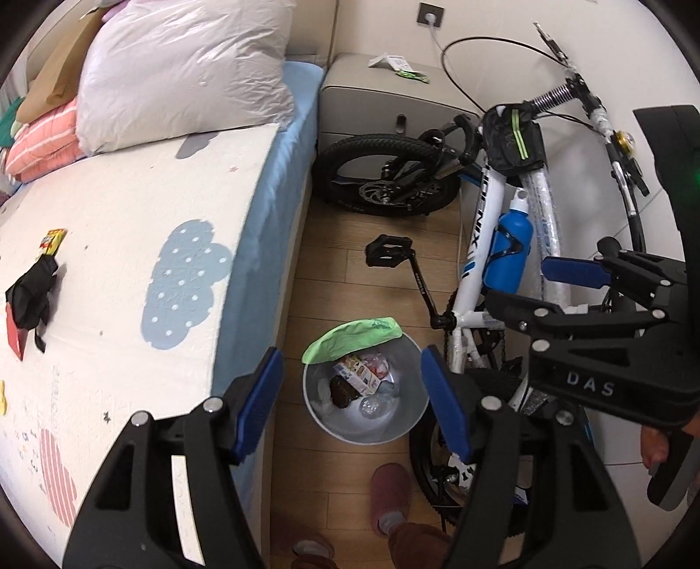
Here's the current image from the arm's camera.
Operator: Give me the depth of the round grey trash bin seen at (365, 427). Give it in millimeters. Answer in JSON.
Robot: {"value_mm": 609}
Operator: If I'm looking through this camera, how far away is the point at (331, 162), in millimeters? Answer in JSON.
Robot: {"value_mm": 658}
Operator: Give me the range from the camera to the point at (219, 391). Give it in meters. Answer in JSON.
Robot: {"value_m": 0.218}
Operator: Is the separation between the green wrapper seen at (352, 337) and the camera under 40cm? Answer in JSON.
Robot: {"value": false}
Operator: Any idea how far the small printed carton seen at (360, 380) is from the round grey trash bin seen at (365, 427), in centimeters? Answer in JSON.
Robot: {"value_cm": 13.1}
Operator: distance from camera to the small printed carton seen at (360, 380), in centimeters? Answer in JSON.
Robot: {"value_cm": 61.9}
